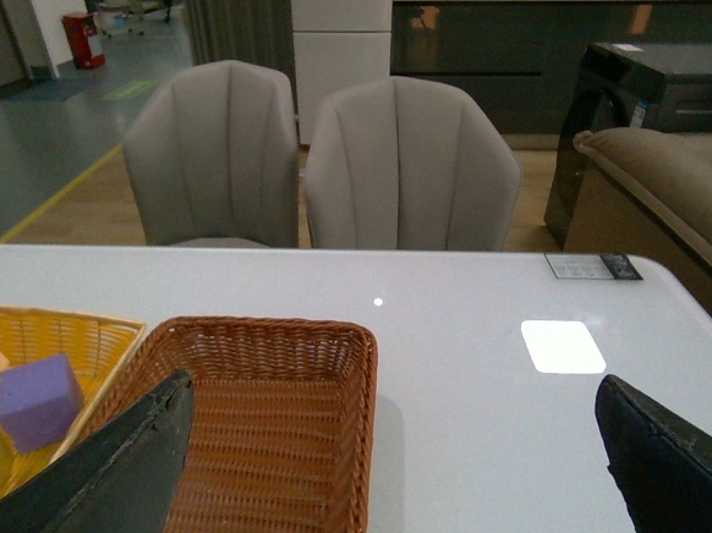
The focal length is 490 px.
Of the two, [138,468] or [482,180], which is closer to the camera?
[138,468]

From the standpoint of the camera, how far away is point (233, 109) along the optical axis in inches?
43.08

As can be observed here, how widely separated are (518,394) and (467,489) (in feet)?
0.480

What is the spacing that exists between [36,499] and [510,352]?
0.606 meters

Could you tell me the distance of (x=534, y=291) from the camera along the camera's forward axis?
0.736 metres

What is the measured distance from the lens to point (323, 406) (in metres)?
0.505

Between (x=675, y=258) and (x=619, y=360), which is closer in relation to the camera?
(x=619, y=360)

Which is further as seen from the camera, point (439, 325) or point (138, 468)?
point (439, 325)

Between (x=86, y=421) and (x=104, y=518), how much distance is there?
42.4 centimetres

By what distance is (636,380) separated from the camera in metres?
0.577

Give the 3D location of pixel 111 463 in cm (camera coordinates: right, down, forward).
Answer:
(-3.6, 2.9, 7.1)

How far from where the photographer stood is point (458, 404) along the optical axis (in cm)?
53.0

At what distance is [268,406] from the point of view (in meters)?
0.505

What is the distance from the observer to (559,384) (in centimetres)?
56.9

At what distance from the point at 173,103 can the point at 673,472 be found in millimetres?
1190

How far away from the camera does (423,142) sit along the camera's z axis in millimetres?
1009

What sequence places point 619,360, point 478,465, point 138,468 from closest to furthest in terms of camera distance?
point 138,468 < point 478,465 < point 619,360

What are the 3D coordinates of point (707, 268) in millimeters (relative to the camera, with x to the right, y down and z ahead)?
(750, 4, 1030)

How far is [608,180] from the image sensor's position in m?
1.473

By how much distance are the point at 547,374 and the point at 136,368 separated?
461mm

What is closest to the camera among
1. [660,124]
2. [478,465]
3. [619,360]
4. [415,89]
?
[478,465]

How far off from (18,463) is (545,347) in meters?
0.597

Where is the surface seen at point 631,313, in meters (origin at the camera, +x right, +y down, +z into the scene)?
(0.395, 0.067, 0.692)
